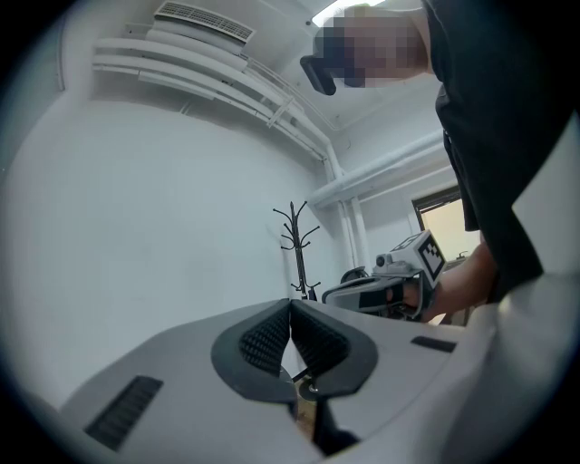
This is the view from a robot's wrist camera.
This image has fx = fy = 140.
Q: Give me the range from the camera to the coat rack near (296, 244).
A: around 3.7 ft
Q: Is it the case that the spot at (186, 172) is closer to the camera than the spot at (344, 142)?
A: yep
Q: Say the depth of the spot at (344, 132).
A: around 5.8 ft
